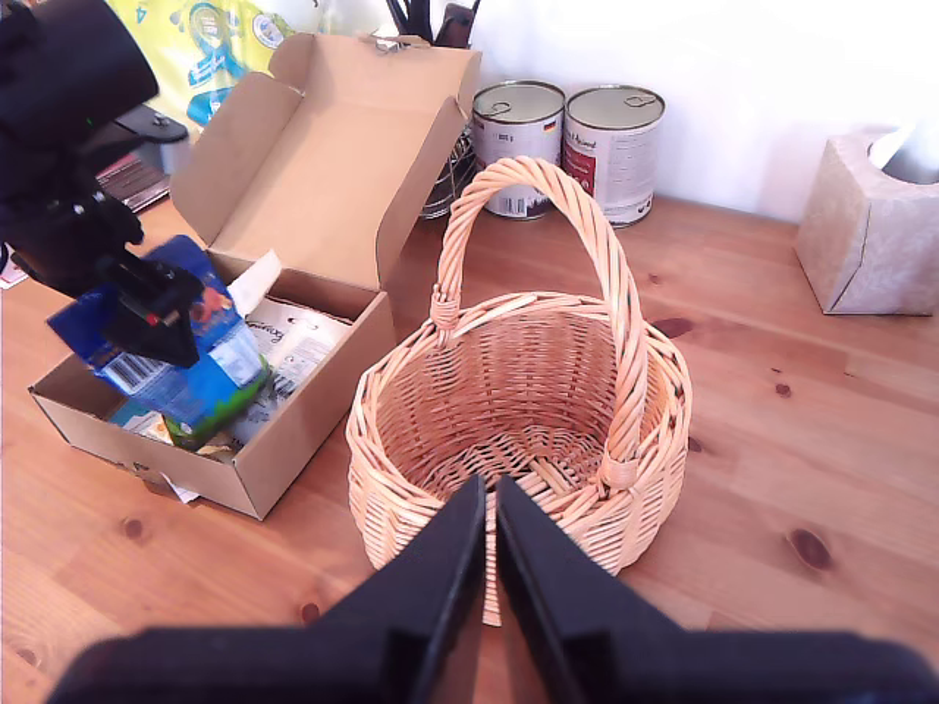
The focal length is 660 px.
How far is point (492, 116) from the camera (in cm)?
69.5
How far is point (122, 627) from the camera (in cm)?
43.2
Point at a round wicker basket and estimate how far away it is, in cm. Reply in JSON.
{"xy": [515, 426], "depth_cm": 52.3}
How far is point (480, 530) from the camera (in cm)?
10.7
